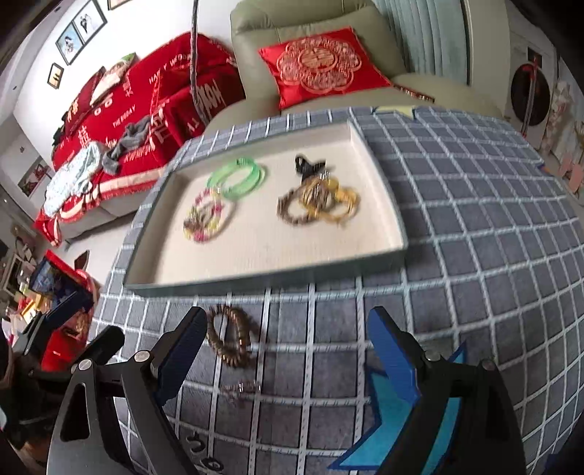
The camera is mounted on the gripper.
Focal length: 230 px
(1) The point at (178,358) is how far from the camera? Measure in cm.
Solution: The depth at the point at (178,358) is 7.7 cm.
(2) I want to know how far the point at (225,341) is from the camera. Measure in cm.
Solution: The camera sees the point at (225,341) at a depth of 18.0 cm.
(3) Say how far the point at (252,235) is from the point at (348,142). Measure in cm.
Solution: The Euclidean distance from the point at (252,235) to the point at (348,142) measures 18.8 cm.
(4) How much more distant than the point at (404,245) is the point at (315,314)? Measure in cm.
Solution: The additional distance from the camera to the point at (315,314), beyond the point at (404,245), is 2.8 cm.
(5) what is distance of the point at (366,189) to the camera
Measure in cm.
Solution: The camera's distance to the point at (366,189) comes out to 22.6 cm.
